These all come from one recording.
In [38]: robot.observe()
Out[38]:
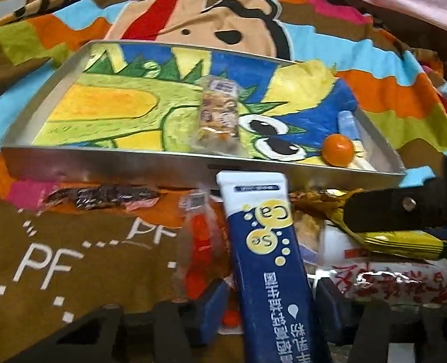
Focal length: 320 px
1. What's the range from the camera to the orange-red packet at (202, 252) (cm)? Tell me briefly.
That's 15.0 cm.
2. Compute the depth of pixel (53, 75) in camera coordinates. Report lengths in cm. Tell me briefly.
It's about 29.3 cm away.
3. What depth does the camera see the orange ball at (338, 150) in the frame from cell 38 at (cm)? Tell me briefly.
I'd estimate 28.6 cm.
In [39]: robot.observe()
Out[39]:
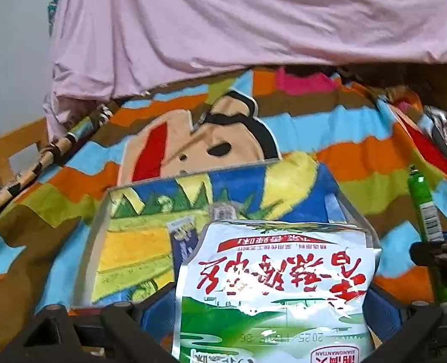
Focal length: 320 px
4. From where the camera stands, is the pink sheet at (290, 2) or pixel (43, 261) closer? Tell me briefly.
Pixel (43, 261) is closest.
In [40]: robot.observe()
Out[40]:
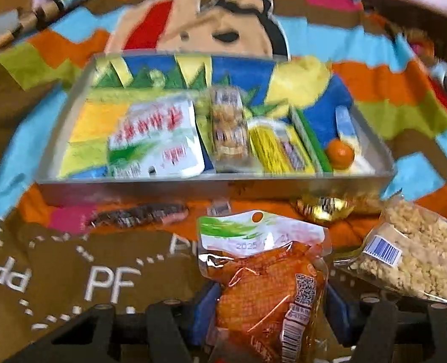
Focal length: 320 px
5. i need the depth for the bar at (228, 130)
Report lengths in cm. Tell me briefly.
Looks like 30.6 cm.
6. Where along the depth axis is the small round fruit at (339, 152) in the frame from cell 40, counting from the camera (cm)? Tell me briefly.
Estimated at 31.7 cm.
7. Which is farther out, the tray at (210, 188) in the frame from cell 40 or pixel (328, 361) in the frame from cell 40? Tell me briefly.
The tray at (210, 188) in the frame from cell 40 sits farther back.
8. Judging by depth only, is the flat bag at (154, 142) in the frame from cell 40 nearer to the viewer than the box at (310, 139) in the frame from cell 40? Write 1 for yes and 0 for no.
1
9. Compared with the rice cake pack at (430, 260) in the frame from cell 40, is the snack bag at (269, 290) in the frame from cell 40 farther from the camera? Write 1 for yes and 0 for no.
0
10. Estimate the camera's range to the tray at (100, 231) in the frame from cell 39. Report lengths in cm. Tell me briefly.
The depth is 43.6 cm.
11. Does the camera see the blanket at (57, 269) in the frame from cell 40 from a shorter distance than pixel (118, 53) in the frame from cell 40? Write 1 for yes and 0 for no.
1
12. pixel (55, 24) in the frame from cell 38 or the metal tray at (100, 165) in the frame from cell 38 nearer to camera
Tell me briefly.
That would be the metal tray at (100, 165) in the frame from cell 38.
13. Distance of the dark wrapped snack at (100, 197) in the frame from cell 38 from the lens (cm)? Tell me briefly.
It's 20.6 cm away.
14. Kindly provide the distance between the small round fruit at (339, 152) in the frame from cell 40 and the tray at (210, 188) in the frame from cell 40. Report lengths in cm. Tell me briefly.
I get 14.8 cm.
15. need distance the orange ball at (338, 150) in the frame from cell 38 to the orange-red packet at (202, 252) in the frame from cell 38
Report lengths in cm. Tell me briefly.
Approximately 19.3 cm.
